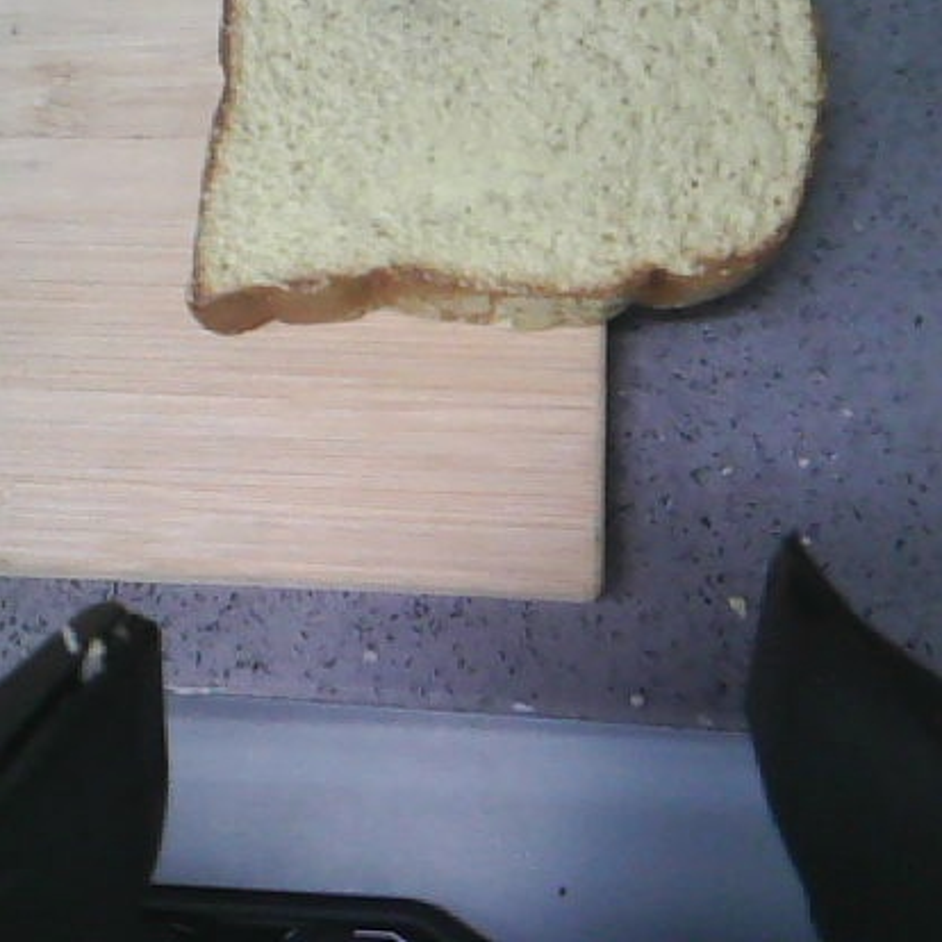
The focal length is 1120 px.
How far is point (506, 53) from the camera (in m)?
0.262
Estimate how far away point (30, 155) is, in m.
0.289
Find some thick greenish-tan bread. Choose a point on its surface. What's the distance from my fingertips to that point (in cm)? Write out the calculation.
Where the fingertips would meet: pixel (456, 676), depth ≈ 11.7 cm
Thick greenish-tan bread: pixel (522, 105), depth ≈ 25.8 cm
Forward = object depth − fingertip depth = 25.8 − 11.7 = 14.1 cm
Right of the fingertips ≈ 1.9 cm
Down from the fingertips ≈ -9.2 cm
Total distance = √(forward² + right² + down²) = √(14.1² + 1.9² + (-9.2)²) = 16.9 cm
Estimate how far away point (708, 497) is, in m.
0.259
